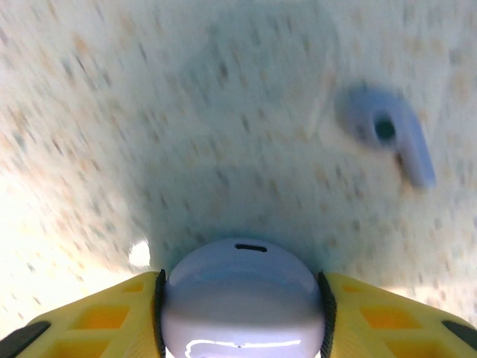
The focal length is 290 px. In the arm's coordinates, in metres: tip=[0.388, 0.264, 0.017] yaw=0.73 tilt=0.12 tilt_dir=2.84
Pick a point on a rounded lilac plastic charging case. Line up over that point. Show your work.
Rounded lilac plastic charging case: at (242, 287)
Spot straight below the gripper: (243, 290)
Offset right in the image ≈ 0.001 m
Offset up in the image ≈ 0.013 m
Image right, in the arm's axes = (cos(yaw), sin(yaw)) = (cos(0.73), sin(0.73)) = (0.745, 0.667)
Image up, in the arm's axes = (-sin(yaw), cos(yaw)) = (-0.667, 0.745)
Move = offset right × image right + offset up × image up = 0.001 × (0.745, 0.667) + 0.013 × (-0.667, 0.745) = (-0.008, 0.010) m
Target = tip + move = (0.388, 0.264) + (-0.008, 0.010) = (0.380, 0.274) m
Length of the move = √((-0.008)² + 0.010²) = 0.013 m
Lined up before the move (within 0.02 m)? 0.013 < 0.02, so yes
